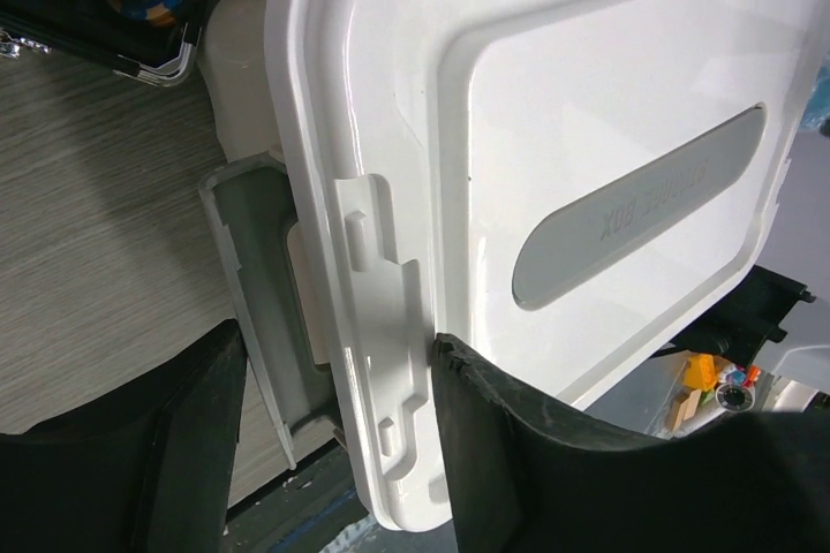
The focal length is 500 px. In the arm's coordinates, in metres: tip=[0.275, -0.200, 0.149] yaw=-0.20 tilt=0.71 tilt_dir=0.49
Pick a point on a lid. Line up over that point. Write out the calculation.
Lid: at (535, 150)
Where the gripper would land: (339, 338)
Offset right in the image ~ 0.057 m
Offset up in the image ~ 0.051 m
Image right, in the arm's axes = (cos(yaw), sin(yaw)) = (cos(-0.20), sin(-0.20)) = (0.980, -0.199)
Image up, in the arm's axes = (-sin(yaw), cos(yaw)) = (0.199, 0.980)
Move = offset right * image right + offset up * image up = 0.057 * (0.980, -0.199) + 0.051 * (0.199, 0.980) = (0.066, 0.039) m
Target = tip + move = (0.275, -0.200) + (0.066, 0.039) = (0.341, -0.161) m
Distance to move = sqrt(0.066**2 + 0.039**2) = 0.077 m
Lined up before moving (within 0.02 m)? 0.077 >= 0.02, so no
